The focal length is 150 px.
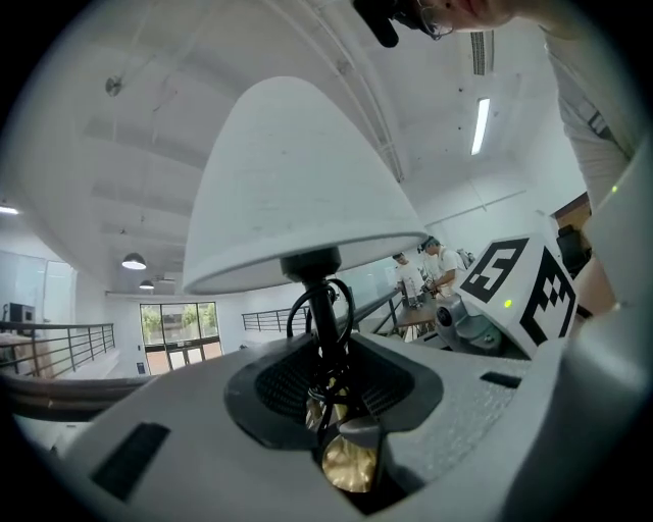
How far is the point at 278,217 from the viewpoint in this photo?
0.208 ft

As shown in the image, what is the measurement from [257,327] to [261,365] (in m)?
6.559

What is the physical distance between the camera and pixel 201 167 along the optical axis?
6.955 ft

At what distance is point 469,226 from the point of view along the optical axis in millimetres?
2593

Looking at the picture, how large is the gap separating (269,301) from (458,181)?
6686 millimetres

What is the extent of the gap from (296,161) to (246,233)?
0.153ft

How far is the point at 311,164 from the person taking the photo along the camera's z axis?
7.3cm

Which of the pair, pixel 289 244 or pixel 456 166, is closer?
pixel 289 244

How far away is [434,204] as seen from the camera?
9.782 ft

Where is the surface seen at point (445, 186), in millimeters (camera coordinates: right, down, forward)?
(2692, -1699, 2815)

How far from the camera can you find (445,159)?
272.5 cm

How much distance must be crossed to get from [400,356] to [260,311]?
6398mm

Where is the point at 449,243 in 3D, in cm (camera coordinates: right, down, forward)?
(267.2, -37.3, 285.4)

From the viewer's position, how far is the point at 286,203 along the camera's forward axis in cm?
6.5

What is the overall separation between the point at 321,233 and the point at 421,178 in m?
4.240

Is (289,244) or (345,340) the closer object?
(289,244)

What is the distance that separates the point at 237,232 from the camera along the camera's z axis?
0.062m

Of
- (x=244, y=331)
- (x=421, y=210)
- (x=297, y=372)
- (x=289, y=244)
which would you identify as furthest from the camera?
(x=244, y=331)

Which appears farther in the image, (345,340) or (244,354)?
(345,340)

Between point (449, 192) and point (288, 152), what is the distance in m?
4.144

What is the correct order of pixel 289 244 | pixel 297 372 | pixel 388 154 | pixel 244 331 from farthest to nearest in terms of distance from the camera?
pixel 244 331 > pixel 388 154 > pixel 297 372 > pixel 289 244

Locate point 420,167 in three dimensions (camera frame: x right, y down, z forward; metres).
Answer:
(2.227, -2.215, 3.023)

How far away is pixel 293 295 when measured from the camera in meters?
4.967
